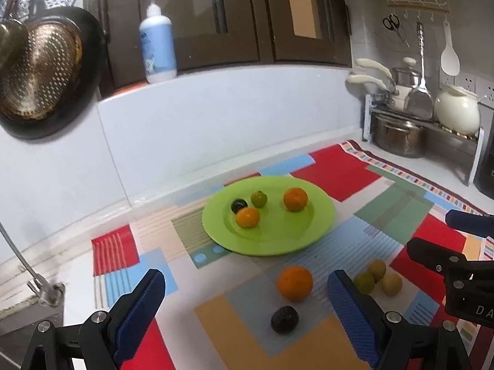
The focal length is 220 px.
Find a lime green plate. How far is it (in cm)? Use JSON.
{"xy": [281, 232], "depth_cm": 33.4}
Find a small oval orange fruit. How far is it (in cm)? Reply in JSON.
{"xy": [295, 279], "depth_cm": 22.5}
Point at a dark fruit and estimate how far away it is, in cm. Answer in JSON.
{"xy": [285, 318], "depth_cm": 19.9}
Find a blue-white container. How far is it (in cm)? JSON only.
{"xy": [163, 46], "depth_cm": 28.1}
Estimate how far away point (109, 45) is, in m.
0.265
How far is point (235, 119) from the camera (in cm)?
41.7
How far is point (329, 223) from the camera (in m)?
0.316
